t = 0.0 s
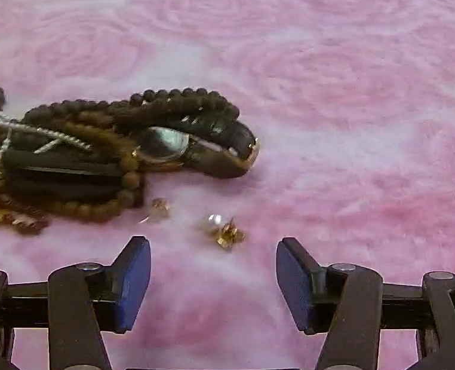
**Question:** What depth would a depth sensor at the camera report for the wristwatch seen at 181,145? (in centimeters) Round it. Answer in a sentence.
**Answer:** From the viewpoint of this photo, the wristwatch seen at 181,145 is 23 cm away.

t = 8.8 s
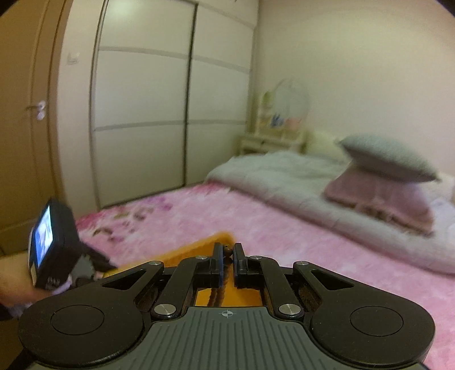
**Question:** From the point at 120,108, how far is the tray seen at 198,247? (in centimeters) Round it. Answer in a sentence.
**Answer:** The direct distance between the point at 120,108 and the tray seen at 198,247 works out to 149 cm.

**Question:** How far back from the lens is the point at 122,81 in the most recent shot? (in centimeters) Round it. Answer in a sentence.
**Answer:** The camera's distance to the point at 122,81 in the most recent shot comes out to 131 cm.

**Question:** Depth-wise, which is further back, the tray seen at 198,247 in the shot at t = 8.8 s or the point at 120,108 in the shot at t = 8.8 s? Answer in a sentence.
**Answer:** In terms of distance to the camera, between the tray seen at 198,247 in the shot at t = 8.8 s and the point at 120,108 in the shot at t = 8.8 s the larger belongs to the point at 120,108 in the shot at t = 8.8 s.

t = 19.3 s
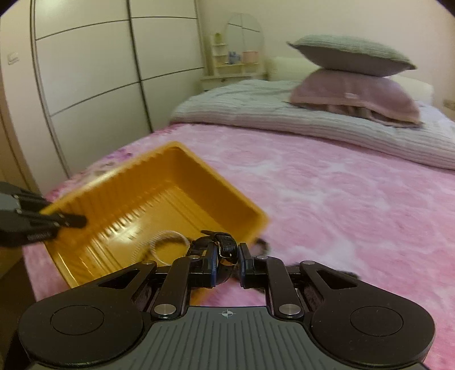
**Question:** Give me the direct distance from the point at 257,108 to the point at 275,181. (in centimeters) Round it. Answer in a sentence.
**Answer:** The distance of the point at 257,108 from the point at 275,181 is about 38 cm.

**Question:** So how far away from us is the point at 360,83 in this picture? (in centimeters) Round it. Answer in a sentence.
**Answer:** The distance from the camera to the point at 360,83 is 53 cm.

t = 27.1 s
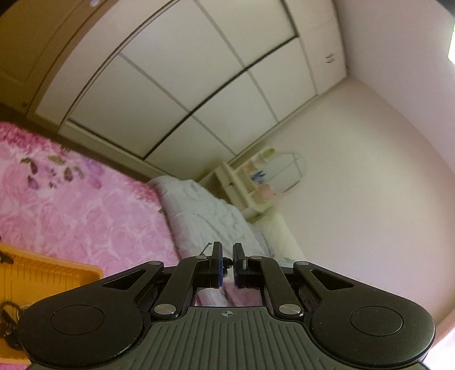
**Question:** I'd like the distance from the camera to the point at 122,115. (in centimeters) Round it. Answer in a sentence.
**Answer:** The camera sees the point at 122,115 at a depth of 148 cm.

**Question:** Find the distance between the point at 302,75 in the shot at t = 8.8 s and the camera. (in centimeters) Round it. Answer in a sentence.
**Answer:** The camera is separated from the point at 302,75 in the shot at t = 8.8 s by 190 cm.

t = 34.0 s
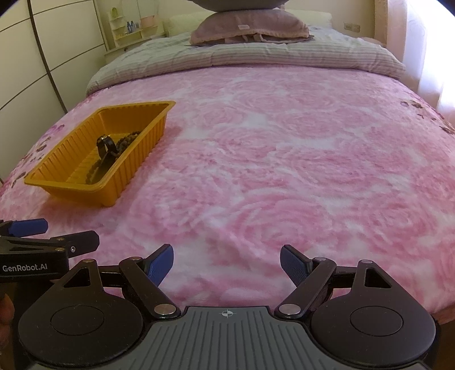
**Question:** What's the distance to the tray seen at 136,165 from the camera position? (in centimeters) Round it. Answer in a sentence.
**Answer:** The distance from the camera to the tray seen at 136,165 is 32 cm.

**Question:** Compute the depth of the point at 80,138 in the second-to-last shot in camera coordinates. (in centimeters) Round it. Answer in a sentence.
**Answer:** The point at 80,138 in the second-to-last shot is at a depth of 144 cm.

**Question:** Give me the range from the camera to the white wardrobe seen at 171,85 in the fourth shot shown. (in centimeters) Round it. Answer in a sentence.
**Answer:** The white wardrobe seen at 171,85 in the fourth shot shown lies at roughly 148 cm from the camera.

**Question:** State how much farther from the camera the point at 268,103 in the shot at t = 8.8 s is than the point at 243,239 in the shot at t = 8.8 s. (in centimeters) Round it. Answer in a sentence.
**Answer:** The camera's distance to the point at 268,103 in the shot at t = 8.8 s is greater than its distance to the point at 243,239 in the shot at t = 8.8 s by 156 cm.

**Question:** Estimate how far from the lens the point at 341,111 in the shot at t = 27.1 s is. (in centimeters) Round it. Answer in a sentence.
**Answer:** The estimated depth of the point at 341,111 in the shot at t = 27.1 s from the camera is 209 cm.

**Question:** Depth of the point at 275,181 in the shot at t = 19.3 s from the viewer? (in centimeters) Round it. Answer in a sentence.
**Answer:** The point at 275,181 in the shot at t = 19.3 s is at a depth of 48 cm.

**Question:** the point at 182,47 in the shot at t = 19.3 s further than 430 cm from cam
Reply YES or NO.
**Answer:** NO

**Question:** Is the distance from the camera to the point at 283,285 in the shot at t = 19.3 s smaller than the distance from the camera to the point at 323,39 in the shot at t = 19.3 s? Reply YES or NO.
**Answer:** YES

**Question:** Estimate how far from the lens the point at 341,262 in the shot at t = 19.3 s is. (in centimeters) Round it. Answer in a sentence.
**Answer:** The depth of the point at 341,262 in the shot at t = 19.3 s is 28 cm.

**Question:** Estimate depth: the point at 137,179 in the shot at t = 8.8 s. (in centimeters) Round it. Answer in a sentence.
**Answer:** The range from the camera to the point at 137,179 in the shot at t = 8.8 s is 172 cm.

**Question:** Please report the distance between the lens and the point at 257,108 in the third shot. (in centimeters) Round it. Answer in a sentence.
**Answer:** The picture puts the point at 257,108 in the third shot at a depth of 73 cm.

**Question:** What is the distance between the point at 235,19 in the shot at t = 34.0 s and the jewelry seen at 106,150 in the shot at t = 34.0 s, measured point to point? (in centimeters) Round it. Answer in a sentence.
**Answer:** The real-world distance between the point at 235,19 in the shot at t = 34.0 s and the jewelry seen at 106,150 in the shot at t = 34.0 s is approximately 75 cm.

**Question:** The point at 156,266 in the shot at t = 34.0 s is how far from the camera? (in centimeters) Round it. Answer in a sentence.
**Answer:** The camera is separated from the point at 156,266 in the shot at t = 34.0 s by 10 cm.

